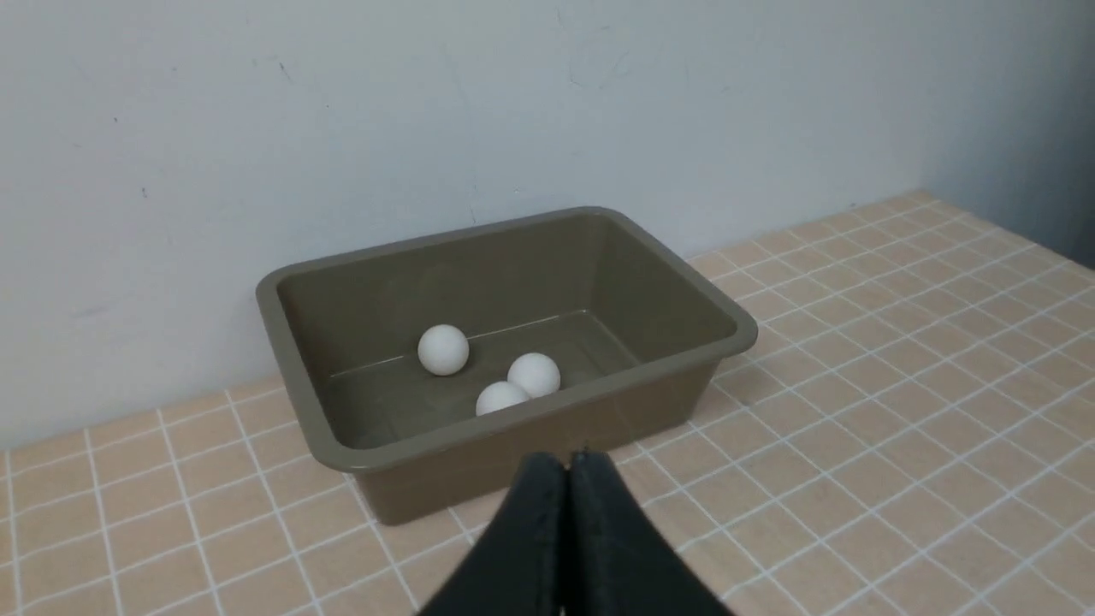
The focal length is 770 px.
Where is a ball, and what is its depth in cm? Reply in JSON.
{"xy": [442, 343], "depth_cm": 59.7}
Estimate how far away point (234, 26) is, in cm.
48.3
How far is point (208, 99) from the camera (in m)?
0.498
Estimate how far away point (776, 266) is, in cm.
78.1
